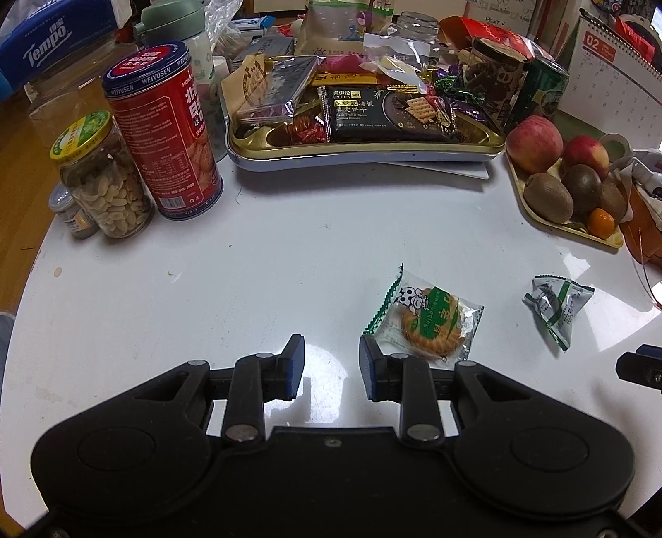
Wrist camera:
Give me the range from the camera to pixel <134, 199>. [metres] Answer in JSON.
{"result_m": 0.240}

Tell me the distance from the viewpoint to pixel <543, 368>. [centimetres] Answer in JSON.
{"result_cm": 21.4}

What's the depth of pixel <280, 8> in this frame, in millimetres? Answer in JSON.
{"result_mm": 1381}

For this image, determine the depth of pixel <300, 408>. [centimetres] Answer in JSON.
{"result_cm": 19.8}

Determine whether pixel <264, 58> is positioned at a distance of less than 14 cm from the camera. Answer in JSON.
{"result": false}

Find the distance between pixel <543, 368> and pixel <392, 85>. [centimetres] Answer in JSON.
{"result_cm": 30.8}

